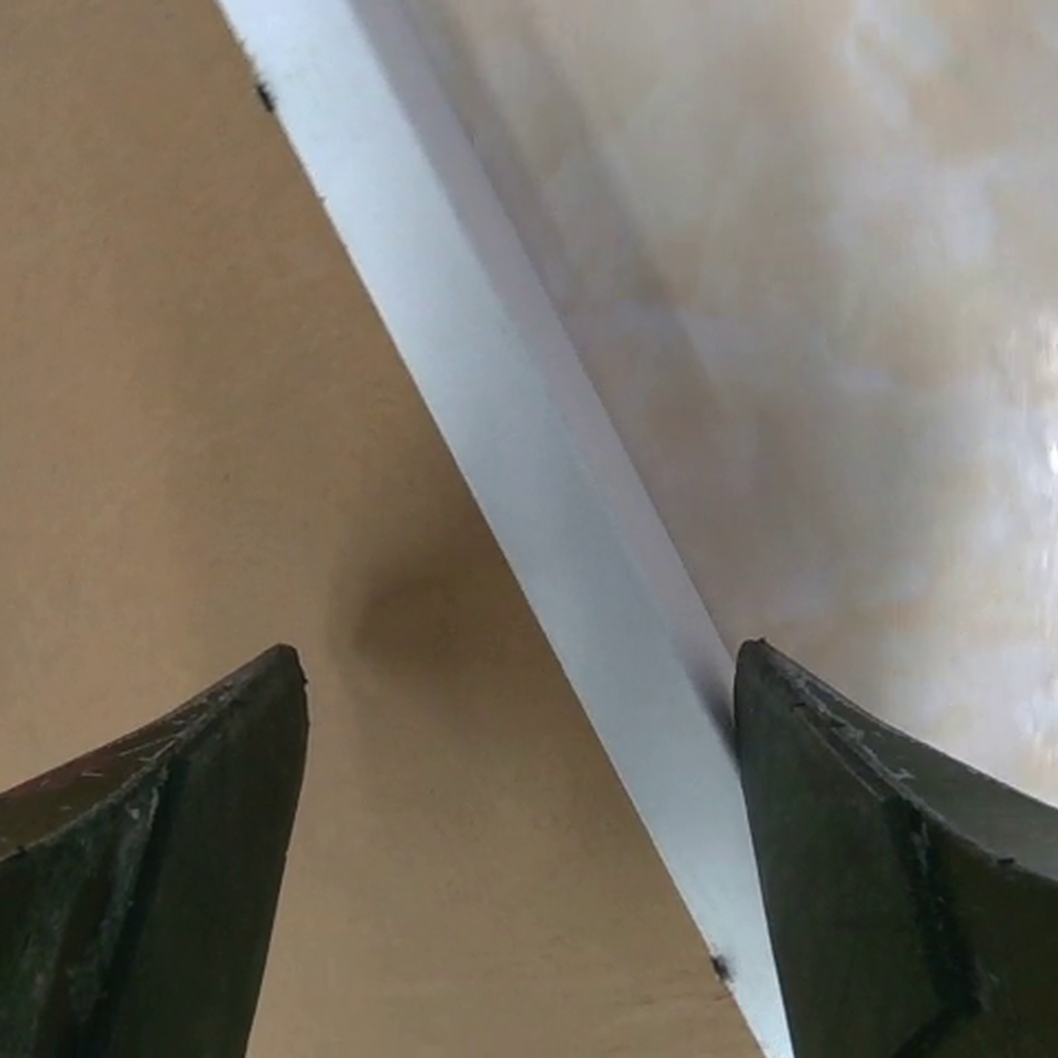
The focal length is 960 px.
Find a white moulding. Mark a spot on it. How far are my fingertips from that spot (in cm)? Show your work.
Where the fingertips would meet: pixel (519, 667), depth ≈ 14.9 cm
White moulding: pixel (347, 67), depth ≈ 14.7 cm
Ahead = object depth - fingertip depth = 14.7 - 14.9 = -0.2 cm
Right of the fingertips ≈ -2.7 cm
Down from the fingertips ≈ -9.3 cm
Total distance = √(ahead² + right² + down²) = √((-0.2)² + (-2.7)² + (-9.3)²) = 9.7 cm
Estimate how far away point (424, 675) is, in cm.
16.8
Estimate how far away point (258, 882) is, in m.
0.12
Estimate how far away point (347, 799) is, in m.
0.18
